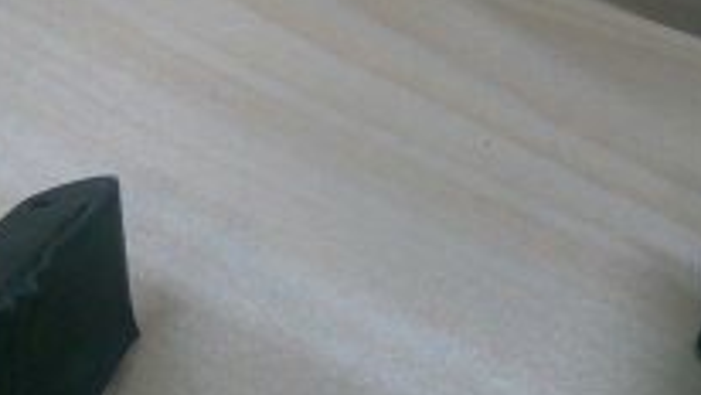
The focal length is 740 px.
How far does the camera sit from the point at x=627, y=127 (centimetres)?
11.9 centimetres from the camera.
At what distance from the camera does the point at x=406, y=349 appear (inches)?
Somewhere near 4.0 inches.
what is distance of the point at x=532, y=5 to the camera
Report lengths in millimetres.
About 130 millimetres from the camera.
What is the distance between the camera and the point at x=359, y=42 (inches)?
Its depth is about 5.0 inches.
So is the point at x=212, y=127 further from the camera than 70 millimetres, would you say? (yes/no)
yes
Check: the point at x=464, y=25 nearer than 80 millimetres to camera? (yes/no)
no
